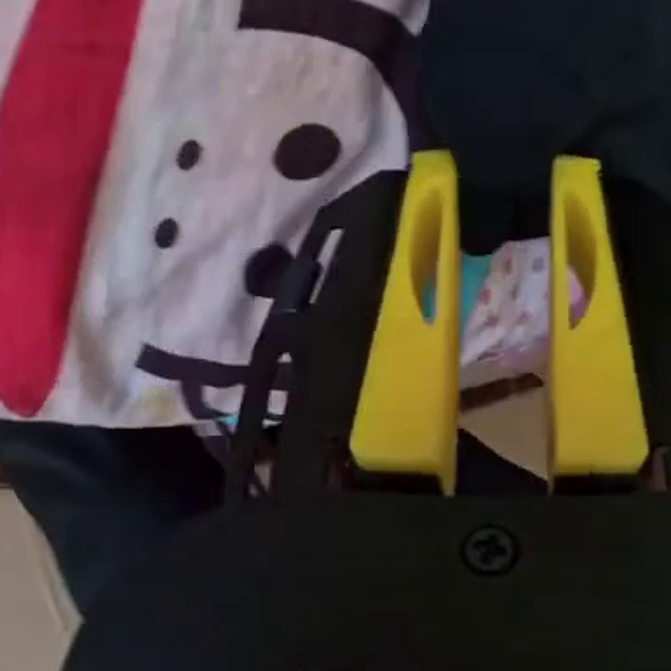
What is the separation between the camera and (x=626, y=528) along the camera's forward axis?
2.02 inches

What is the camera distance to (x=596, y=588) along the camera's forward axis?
49mm

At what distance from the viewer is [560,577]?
51mm

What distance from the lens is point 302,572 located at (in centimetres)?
6.0

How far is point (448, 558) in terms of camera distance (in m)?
0.056

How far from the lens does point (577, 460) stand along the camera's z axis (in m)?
0.065
